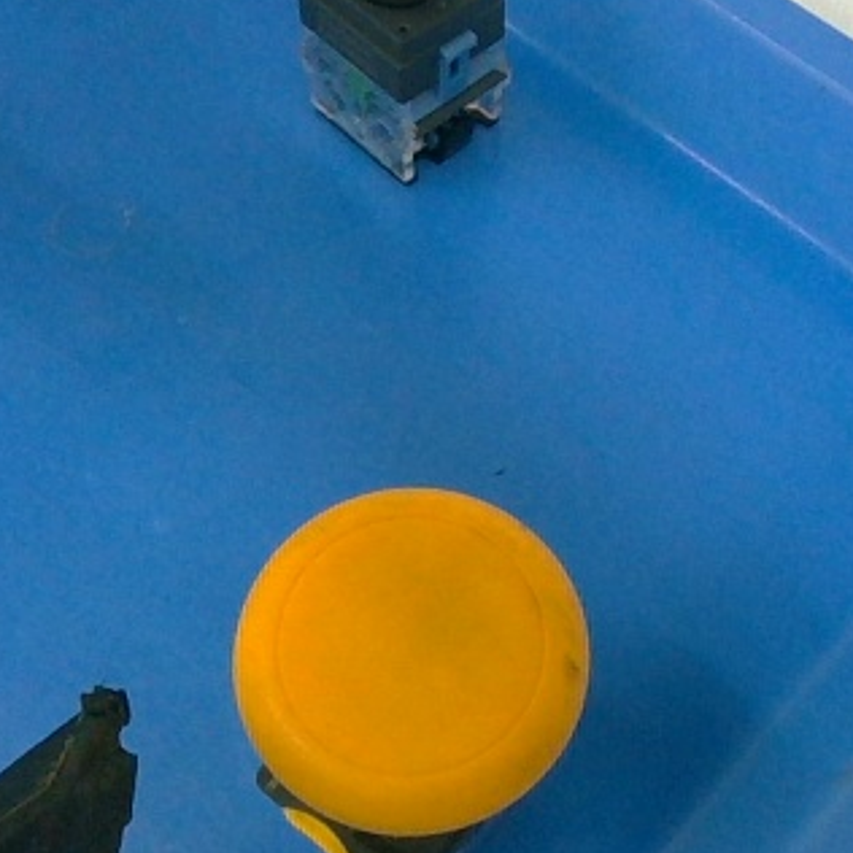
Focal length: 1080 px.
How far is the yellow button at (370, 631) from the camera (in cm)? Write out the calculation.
True size ≈ 3.8 cm
Edge pixels: (285, 540), (522, 795)
Size in pixels = √((522 − 285)² + (795 − 540)²) = 348 px
Depth = focal length × true size ÷ size in pixels = 1080 × 3.8 ÷ 348 = 11.8 cm
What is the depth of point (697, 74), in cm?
23.0
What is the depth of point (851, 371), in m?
0.217
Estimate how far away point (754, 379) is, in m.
0.216
